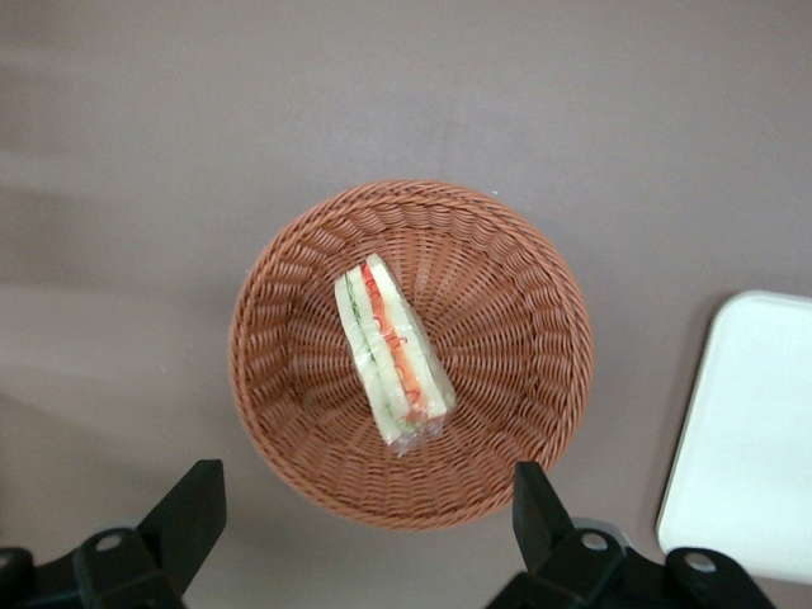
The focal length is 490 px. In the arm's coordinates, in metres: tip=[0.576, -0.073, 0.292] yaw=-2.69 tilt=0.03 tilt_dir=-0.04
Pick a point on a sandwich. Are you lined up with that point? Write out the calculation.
Sandwich: at (391, 354)
Going straight down, the gripper lands at: (398, 344)
Error right in the image ≈ -0.004 m
Error up in the image ≈ -0.007 m
Image right, in the arm's axes = (cos(yaw), sin(yaw)) = (cos(-2.69), sin(-2.69)) = (-0.900, -0.436)
Image up, in the arm's axes = (-sin(yaw), cos(yaw)) = (0.436, -0.900)
Move = error right × image right + error up × image up = -0.004 × (-0.900, -0.436) + (-0.007) × (0.436, -0.900) = (0.001, 0.008) m
New position = tip + move = (0.576, -0.073) + (0.001, 0.008) = (0.577, -0.065) m
Distance to move = √(0.001² + 0.008²) = 0.008 m
Lined up (within 0.02 m)? 0.008 < 0.02, so yes
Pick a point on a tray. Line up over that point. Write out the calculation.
Tray: at (750, 430)
Going straight down, the gripper lands at: (398, 344)
Error right in the image ≈ 0.322 m
Error up in the image ≈ -0.106 m
Image right, in the arm's axes = (cos(yaw), sin(yaw)) = (cos(-2.69), sin(-2.69)) = (-0.900, -0.436)
Image up, in the arm's axes = (-sin(yaw), cos(yaw)) = (0.436, -0.900)
Move = error right × image right + error up × image up = 0.322 × (-0.900, -0.436) + (-0.106) × (0.436, -0.900) = (-0.336, -0.045) m
New position = tip + move = (0.576, -0.073) + (-0.336, -0.045) = (0.240, -0.118) m
Distance to move = √((-0.336)² + (-0.045)²) = 0.339 m
Lined up to begin with (within 0.02 m)? 0.339 ≥ 0.02, so no
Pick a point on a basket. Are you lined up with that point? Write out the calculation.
Basket: at (508, 281)
Going straight down, the gripper lands at: (398, 344)
Error right in the image ≈ 0.092 m
Error up in the image ≈ 0.036 m
Image right, in the arm's axes = (cos(yaw), sin(yaw)) = (cos(-2.69), sin(-2.69)) = (-0.900, -0.436)
Image up, in the arm's axes = (-sin(yaw), cos(yaw)) = (0.436, -0.900)
Move = error right × image right + error up × image up = 0.092 × (-0.900, -0.436) + 0.036 × (0.436, -0.900) = (-0.067, -0.073) m
New position = tip + move = (0.576, -0.073) + (-0.067, -0.073) = (0.509, -0.146) m
Distance to move = √((-0.067)² + (-0.073)²) = 0.099 m
Lined up (within 0.02 m)? 0.099 ≥ 0.02, so no
